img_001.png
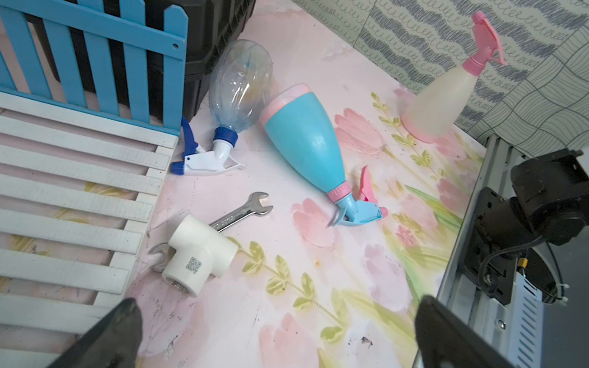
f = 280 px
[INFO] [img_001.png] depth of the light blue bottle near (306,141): 364 mm
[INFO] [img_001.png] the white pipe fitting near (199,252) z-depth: 271 mm
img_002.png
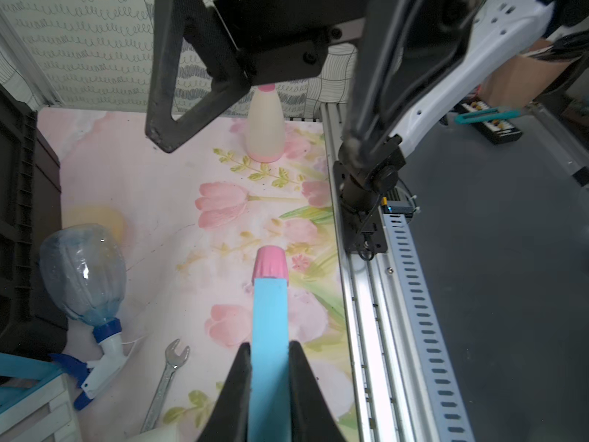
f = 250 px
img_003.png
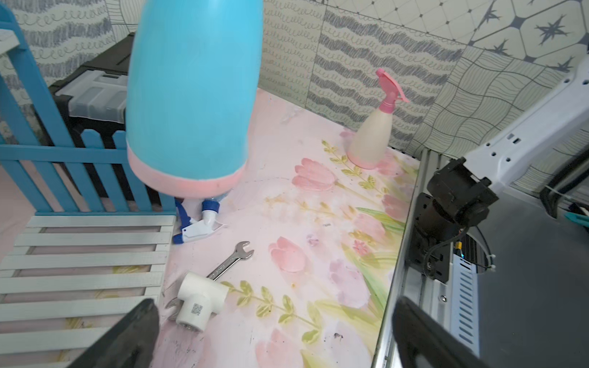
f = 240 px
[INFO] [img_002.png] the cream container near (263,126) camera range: 469 mm
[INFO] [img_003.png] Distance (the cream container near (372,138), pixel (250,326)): 449 mm
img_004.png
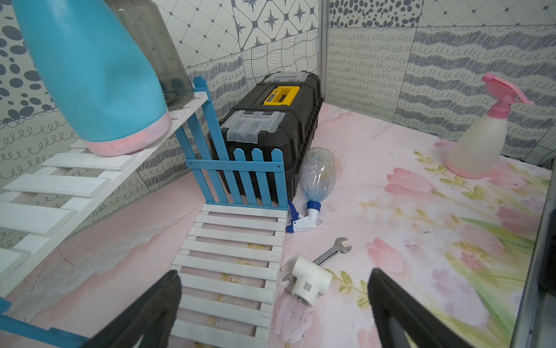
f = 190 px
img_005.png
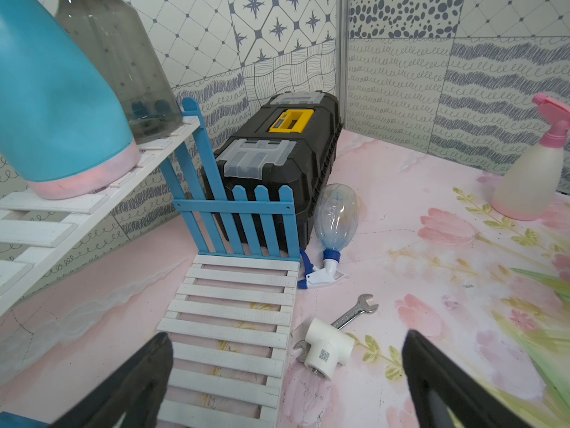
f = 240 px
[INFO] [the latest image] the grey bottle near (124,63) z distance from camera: 219 mm
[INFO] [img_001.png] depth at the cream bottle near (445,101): 514 mm
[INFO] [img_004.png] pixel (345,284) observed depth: 338 mm
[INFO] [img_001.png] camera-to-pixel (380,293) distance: 363 mm
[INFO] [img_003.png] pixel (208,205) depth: 418 mm
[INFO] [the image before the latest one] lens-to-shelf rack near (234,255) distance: 381 mm
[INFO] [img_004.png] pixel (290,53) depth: 747 mm
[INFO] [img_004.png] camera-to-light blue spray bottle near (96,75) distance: 162 mm
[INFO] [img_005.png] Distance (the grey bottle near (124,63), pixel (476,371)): 515 mm
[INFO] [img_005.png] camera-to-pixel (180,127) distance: 278 mm
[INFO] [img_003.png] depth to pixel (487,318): 423 mm
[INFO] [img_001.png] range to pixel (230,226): 332 mm
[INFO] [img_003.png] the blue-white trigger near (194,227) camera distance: 399 mm
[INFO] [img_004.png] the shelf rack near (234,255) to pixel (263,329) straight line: 127 mm
